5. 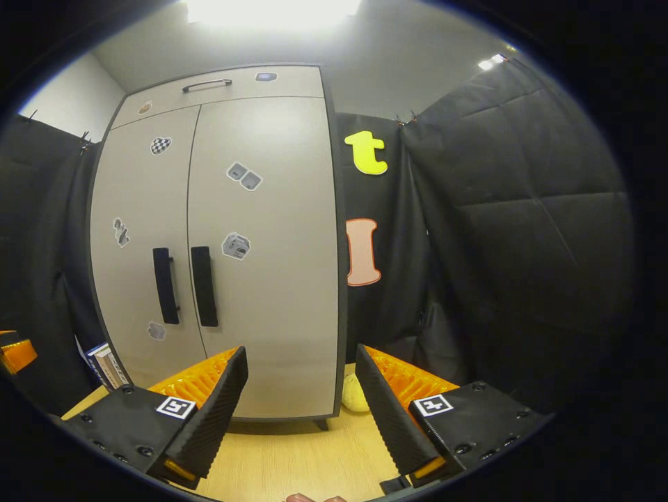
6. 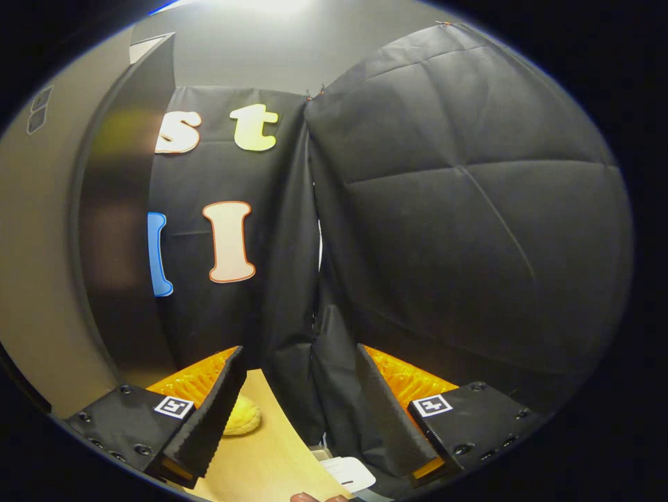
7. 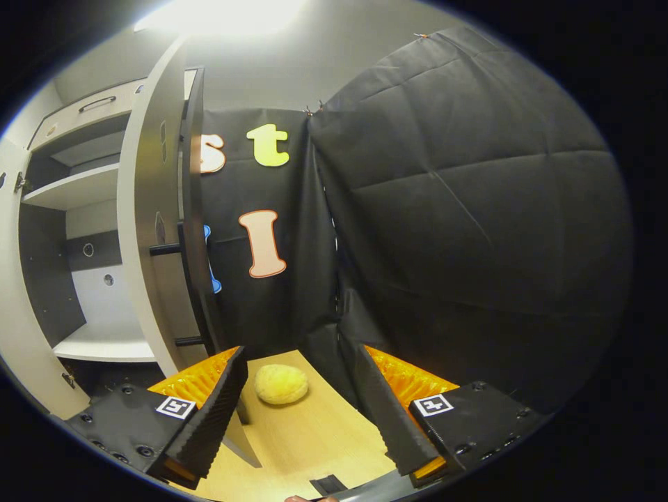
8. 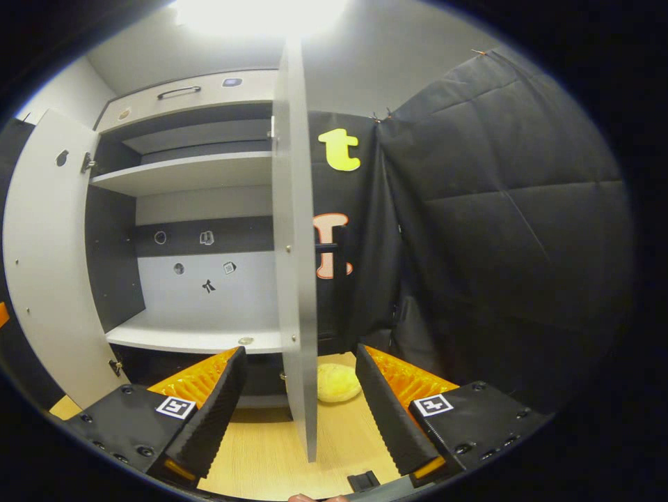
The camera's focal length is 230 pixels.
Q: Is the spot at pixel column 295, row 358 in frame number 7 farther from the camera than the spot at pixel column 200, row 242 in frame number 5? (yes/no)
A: yes
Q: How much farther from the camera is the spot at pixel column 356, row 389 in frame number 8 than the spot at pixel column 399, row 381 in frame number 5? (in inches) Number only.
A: 20.1
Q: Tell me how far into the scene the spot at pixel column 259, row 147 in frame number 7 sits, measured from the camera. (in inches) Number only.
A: 34.5
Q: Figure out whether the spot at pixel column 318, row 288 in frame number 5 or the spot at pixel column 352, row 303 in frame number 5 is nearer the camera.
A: spot at pixel column 318, row 288 in frame number 5
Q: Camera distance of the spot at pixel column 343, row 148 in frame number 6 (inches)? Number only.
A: 24.0
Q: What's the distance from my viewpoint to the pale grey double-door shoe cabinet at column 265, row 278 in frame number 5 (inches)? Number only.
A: 13.5
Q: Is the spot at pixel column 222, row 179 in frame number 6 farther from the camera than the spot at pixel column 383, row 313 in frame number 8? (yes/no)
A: no
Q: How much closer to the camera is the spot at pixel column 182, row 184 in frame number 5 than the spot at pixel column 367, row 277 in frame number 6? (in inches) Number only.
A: 12.0
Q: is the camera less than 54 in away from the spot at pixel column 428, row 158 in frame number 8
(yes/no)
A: yes
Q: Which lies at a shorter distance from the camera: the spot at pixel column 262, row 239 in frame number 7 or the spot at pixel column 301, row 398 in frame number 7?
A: spot at pixel column 301, row 398 in frame number 7
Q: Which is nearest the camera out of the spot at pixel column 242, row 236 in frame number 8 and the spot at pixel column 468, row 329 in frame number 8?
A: spot at pixel column 242, row 236 in frame number 8
